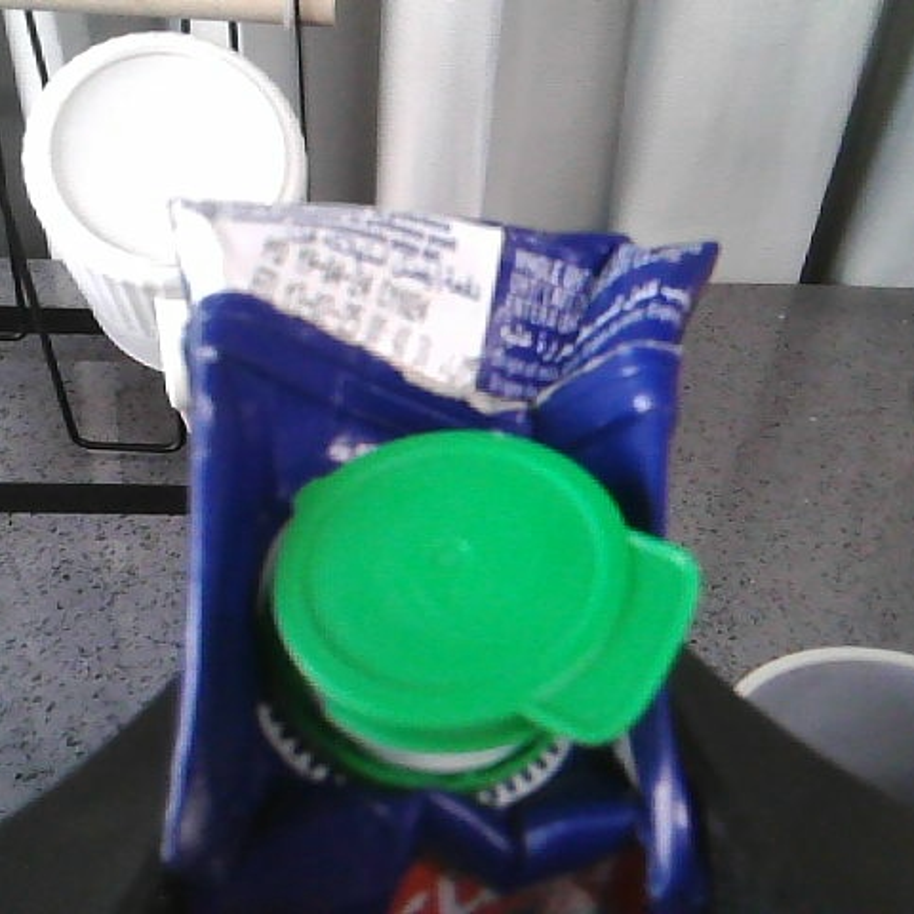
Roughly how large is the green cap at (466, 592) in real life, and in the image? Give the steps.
True size ≈ 3.4 cm
Endpoints: (273, 592), (695, 592)
Apparent size = 695 − 273 = 422 px
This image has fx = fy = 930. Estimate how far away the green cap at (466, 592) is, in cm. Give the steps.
Depth = focal length × true size ÷ apparent size = 930 × 3.4 ÷ 422 = 7.5 cm
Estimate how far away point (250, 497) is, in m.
0.08
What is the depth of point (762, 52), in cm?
46.6
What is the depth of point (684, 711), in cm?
8.4
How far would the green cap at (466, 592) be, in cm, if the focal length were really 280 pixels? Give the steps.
Depth = focal length × true size ÷ apparent size = 280 × 3.4 ÷ 422 = 2.3 cm
